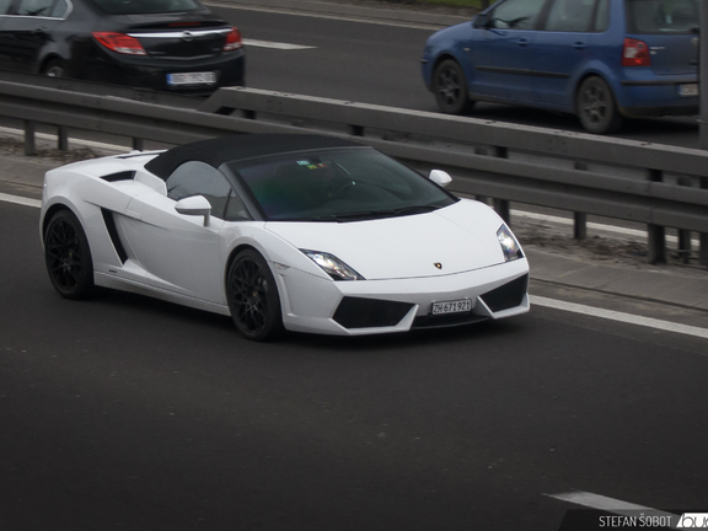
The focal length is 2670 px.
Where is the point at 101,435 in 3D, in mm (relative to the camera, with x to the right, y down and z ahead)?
(-1196, 806, 12632)

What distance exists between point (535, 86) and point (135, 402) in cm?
1767

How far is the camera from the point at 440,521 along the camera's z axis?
10.3m

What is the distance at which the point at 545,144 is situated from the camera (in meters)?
19.9

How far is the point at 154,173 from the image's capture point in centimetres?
1791

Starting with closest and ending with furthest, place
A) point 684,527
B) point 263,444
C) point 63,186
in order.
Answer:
point 684,527
point 263,444
point 63,186

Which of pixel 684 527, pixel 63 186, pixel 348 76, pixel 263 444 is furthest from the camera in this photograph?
pixel 348 76

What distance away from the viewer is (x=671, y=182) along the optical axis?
18782 mm

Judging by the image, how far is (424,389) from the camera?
1380 cm

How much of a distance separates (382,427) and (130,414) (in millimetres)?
1390

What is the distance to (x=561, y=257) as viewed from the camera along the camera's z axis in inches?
771

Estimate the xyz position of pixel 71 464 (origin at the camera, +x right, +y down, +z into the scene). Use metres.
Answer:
(-1.25, 0.88, 11.85)

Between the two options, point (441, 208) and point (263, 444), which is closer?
point (263, 444)

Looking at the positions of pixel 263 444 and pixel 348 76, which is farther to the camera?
pixel 348 76

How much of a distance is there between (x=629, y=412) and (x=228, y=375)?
2571mm

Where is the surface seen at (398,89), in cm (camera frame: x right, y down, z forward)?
(63, -248, 3753)

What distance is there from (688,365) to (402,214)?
254 centimetres

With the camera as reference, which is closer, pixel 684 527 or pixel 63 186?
pixel 684 527

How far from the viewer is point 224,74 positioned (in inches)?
1236

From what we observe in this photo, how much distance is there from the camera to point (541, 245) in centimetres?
2050

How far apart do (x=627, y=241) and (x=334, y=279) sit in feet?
20.4

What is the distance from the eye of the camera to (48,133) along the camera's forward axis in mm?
31701

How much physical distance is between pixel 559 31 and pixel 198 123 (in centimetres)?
682
